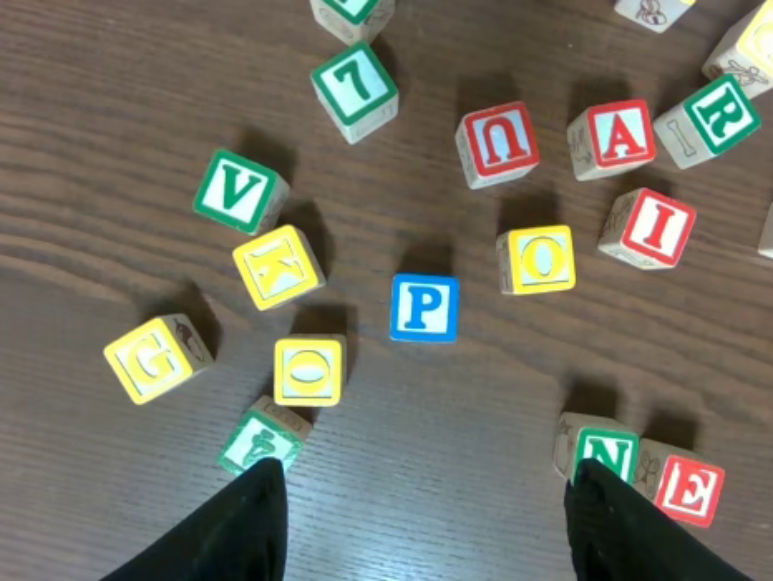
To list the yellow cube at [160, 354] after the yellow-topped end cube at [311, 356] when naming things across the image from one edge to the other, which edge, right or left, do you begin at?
Right.
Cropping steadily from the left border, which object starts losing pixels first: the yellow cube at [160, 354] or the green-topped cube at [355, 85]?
The yellow cube.
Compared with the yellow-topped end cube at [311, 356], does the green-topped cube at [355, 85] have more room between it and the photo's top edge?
No.
